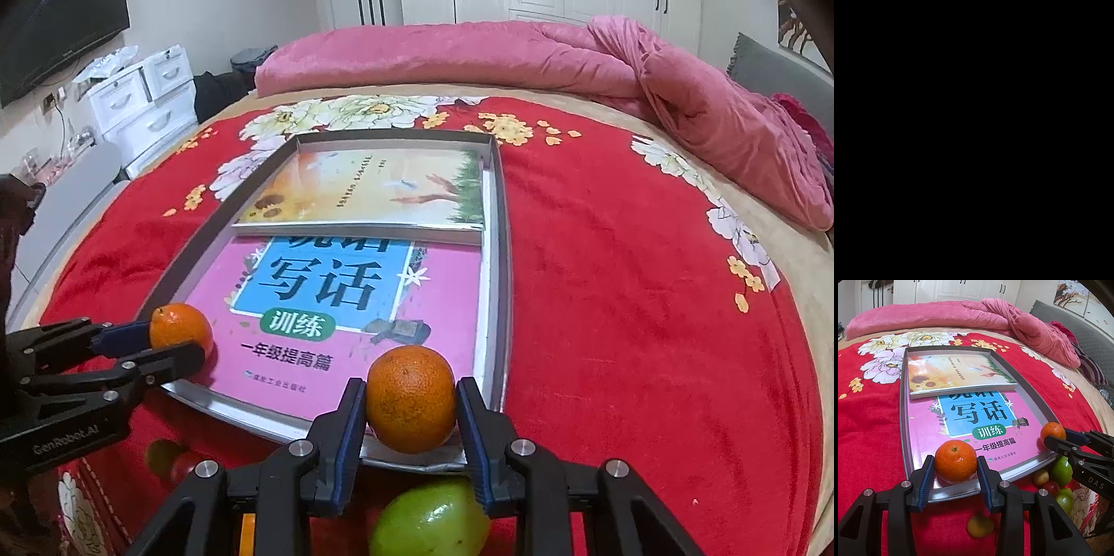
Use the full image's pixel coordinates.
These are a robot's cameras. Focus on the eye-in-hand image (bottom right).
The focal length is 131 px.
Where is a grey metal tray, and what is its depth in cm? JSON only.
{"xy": [902, 399], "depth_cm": 15.1}
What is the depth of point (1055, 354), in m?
0.493
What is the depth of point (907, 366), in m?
0.226
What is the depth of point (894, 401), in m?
0.178
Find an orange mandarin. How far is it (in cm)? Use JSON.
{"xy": [956, 460], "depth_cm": 10.0}
